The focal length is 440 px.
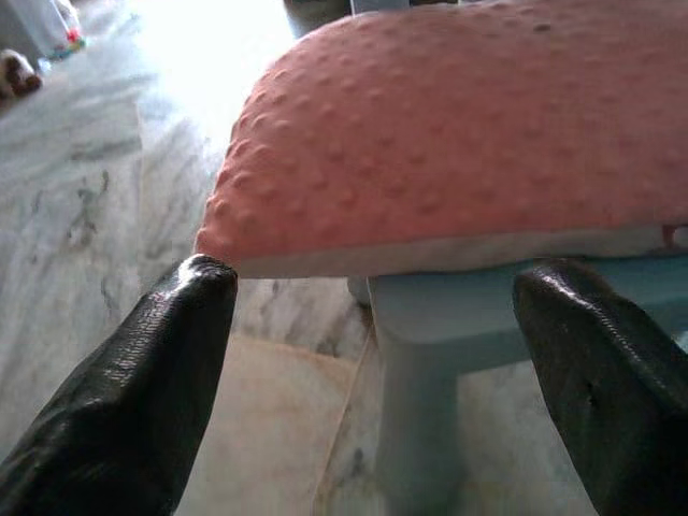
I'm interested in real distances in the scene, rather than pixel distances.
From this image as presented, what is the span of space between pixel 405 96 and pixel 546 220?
0.101 m

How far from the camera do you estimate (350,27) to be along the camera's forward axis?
300mm

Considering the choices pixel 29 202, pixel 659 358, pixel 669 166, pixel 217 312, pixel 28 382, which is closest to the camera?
pixel 659 358

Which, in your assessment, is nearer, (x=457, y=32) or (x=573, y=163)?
(x=573, y=163)

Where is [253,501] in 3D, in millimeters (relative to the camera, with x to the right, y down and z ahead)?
(-103, 261, 471)

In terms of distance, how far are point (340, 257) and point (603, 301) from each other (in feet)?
0.517

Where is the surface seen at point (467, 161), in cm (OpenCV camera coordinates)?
(5.9, -4.9, 21.7)

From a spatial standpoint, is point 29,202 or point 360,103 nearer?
point 360,103

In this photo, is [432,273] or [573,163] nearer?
[573,163]

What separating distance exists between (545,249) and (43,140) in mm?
1251

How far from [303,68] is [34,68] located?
1.595 meters

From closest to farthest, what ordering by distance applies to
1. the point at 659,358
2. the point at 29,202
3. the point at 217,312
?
the point at 659,358 < the point at 217,312 < the point at 29,202

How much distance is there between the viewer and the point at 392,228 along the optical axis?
0.216 m

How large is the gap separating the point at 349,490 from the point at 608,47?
0.451 m

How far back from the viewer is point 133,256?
0.776 meters

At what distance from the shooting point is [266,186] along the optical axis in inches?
9.11

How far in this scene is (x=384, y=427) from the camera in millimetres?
344

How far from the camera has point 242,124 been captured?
27.2cm

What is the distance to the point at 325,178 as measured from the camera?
0.746 feet

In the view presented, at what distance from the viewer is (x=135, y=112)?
1105mm

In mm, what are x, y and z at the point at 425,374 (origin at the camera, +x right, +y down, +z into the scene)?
(46, 68, 261)

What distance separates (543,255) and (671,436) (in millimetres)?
169

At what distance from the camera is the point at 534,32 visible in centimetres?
25.6
